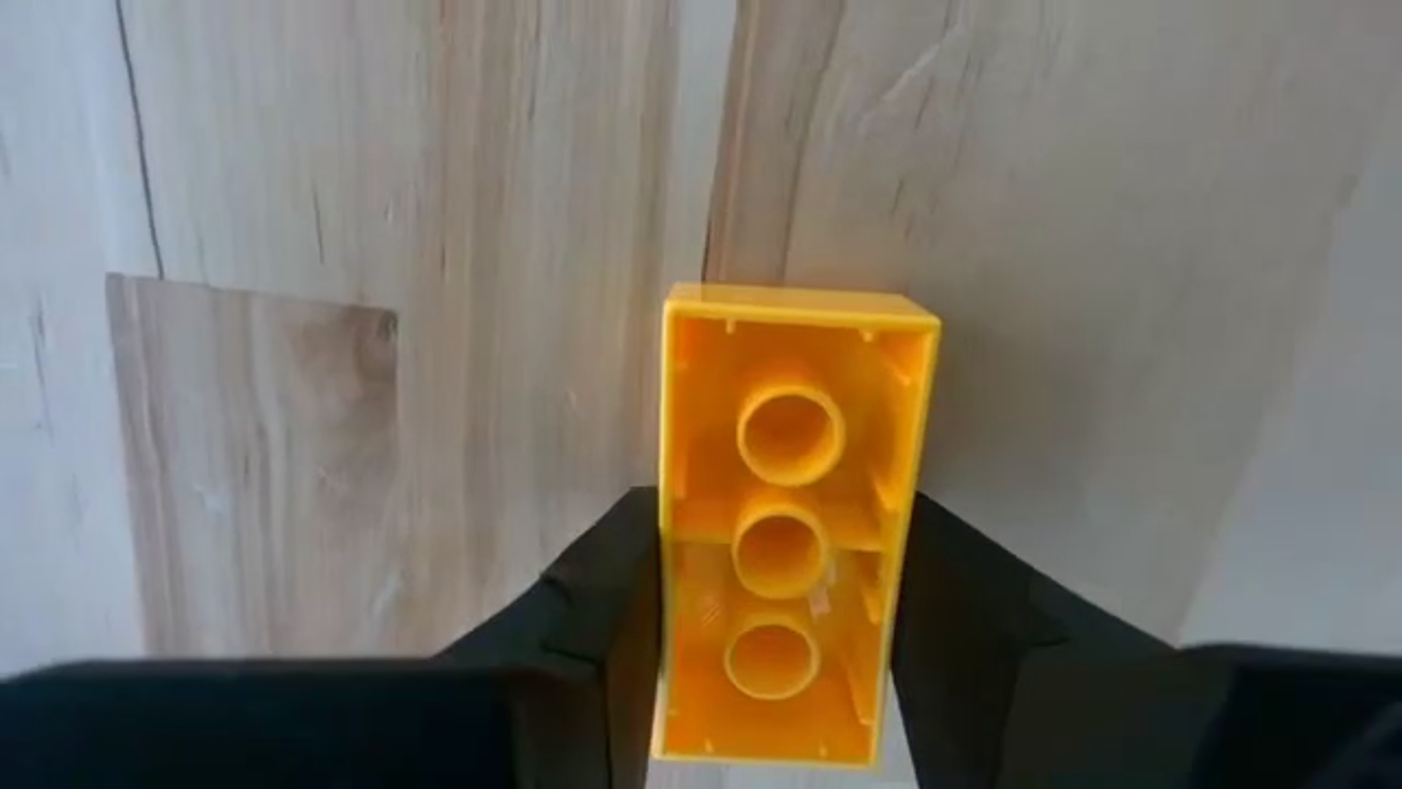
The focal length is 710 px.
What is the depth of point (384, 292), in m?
0.10
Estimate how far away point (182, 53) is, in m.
0.09
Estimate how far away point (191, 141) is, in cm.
9.7
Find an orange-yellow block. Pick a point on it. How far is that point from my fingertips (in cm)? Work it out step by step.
Where the fingertips would meet: pixel (772, 525), depth ~ 11.0 cm
Orange-yellow block: pixel (796, 364), depth ~ 9.0 cm
Ahead = object depth - fingertip depth = 9.0 - 11.0 = -2.0 cm
Right of the fingertips ~ 0.1 cm
Down from the fingertips ~ -2.4 cm
Straight-line distance = sqrt(ahead**2 + right**2 + down**2) = sqrt((-2.0)**2 + 0.1**2 + (-2.4)**2) = 3.1 cm
